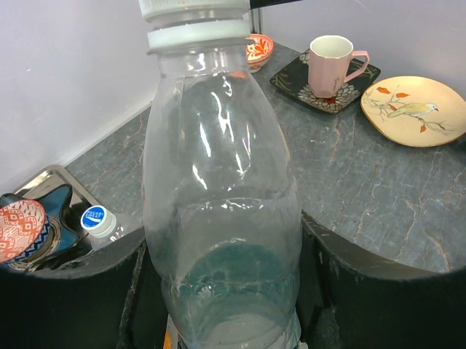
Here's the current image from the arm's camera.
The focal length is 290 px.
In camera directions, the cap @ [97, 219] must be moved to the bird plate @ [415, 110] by 52 centimetres to the right, 18 centimetres up and 29 centimetres forward.
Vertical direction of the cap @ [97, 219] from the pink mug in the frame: down
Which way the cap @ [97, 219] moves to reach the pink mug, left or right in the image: right.
